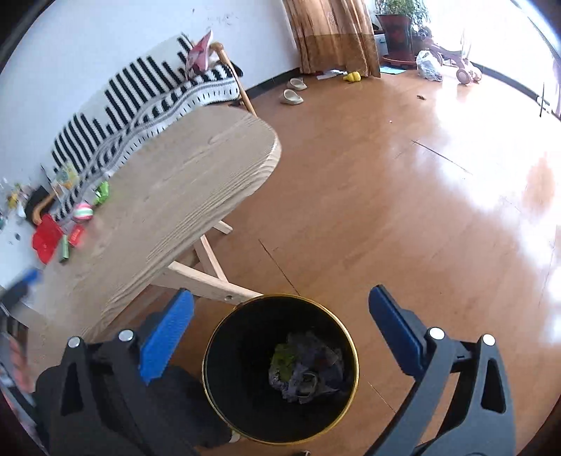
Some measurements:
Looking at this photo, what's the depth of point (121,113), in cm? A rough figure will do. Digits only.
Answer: 108
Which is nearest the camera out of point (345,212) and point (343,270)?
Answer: point (343,270)
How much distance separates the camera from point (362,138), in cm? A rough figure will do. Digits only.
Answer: 92
